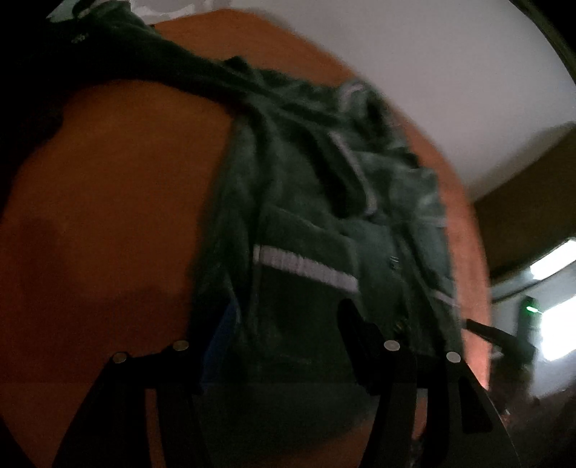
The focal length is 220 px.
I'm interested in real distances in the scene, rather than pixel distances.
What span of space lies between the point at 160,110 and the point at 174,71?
3.35 inches

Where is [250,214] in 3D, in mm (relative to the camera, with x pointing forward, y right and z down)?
(208, -35, -25)

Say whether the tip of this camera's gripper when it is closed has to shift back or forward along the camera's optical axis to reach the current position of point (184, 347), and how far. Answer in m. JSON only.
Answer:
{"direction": "back", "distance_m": 0.050}

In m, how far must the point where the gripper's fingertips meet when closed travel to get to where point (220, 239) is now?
0.093

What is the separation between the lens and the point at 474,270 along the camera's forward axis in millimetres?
503

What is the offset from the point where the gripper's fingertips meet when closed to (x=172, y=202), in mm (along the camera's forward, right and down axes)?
(66, -113, -74)

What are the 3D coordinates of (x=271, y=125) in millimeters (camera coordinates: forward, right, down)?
(263, -20, -152)

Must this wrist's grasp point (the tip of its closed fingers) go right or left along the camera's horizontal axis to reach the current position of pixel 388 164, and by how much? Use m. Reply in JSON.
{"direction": "right", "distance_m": 0.176}

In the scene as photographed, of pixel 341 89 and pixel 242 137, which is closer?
pixel 242 137

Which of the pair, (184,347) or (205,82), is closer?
(184,347)

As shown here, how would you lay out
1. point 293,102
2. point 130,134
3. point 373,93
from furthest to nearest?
point 373,93, point 293,102, point 130,134

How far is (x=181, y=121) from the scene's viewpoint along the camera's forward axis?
230 millimetres

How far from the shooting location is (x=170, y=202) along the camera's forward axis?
0.196 metres

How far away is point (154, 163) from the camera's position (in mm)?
201

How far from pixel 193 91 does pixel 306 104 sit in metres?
0.183

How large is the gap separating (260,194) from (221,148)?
0.262 ft

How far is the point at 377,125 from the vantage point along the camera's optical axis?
0.417 metres

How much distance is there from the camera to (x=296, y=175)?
257 mm

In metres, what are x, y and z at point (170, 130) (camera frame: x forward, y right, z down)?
(0.220, -0.143, -0.137)

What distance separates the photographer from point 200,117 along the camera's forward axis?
0.243m

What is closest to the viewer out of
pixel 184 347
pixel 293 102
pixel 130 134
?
pixel 184 347

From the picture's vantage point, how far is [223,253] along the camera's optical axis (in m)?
0.187

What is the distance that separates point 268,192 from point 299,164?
0.244ft

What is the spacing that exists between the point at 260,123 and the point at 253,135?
0.026m

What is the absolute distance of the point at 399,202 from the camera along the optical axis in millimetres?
322

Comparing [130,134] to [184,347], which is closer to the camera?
[184,347]

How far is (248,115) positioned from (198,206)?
157 millimetres
